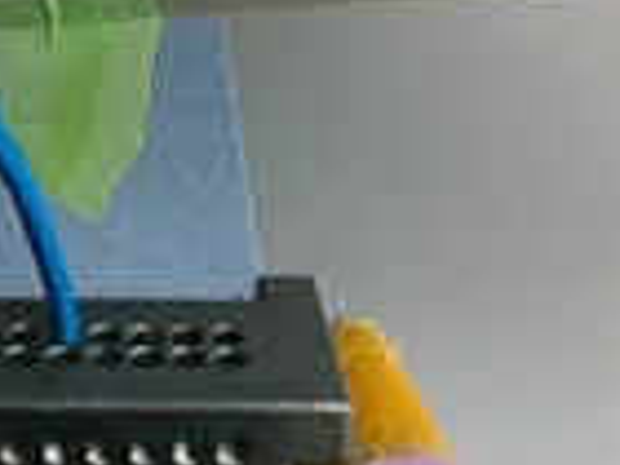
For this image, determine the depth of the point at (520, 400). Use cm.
Approximately 75.6 cm.

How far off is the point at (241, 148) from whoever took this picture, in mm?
About 667 mm.

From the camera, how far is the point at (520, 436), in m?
About 0.765 m from the camera.

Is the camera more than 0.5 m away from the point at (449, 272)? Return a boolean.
true

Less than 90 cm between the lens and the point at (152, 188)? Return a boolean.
true

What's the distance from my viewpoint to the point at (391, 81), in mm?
668 mm from the camera.

